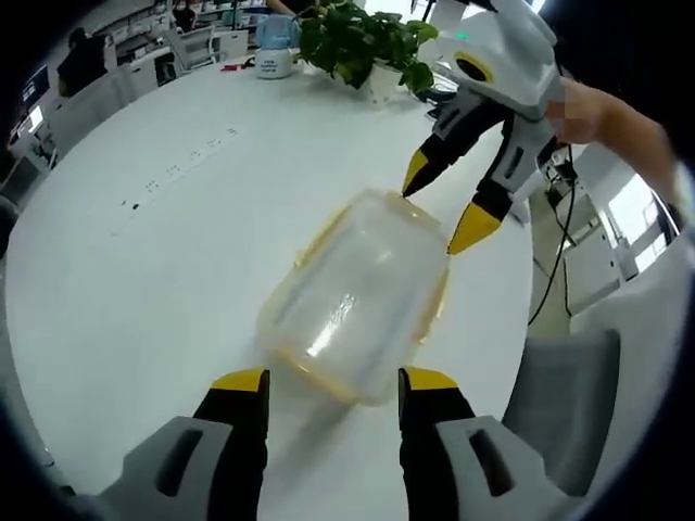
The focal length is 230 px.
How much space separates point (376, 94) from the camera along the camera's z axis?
17.37 inches

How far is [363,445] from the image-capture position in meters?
0.167

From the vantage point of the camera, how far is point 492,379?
22.1 centimetres

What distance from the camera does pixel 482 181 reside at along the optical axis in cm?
13.9

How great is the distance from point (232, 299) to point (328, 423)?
0.151 meters

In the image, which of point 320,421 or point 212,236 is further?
point 212,236

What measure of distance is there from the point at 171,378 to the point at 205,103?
55.4 cm

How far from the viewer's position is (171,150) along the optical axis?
282 mm

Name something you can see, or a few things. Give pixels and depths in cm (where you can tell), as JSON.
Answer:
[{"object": "broad white round table", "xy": [163, 250], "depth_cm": 20.9}, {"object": "white jar", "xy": [275, 63]}, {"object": "potted plant", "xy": [364, 43]}]

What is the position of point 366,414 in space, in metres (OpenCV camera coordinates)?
(0.022, 0.143, 0.183)

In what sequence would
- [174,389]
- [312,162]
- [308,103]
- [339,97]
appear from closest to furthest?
[174,389]
[312,162]
[308,103]
[339,97]

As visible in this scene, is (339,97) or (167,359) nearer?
(167,359)

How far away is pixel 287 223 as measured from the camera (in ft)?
0.854

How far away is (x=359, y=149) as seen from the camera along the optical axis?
1.180ft

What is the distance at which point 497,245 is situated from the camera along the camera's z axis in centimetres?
33.3

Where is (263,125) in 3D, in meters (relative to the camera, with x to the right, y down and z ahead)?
(-0.146, -0.250, 0.348)

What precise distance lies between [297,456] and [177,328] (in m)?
0.168

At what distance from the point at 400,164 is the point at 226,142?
299 millimetres
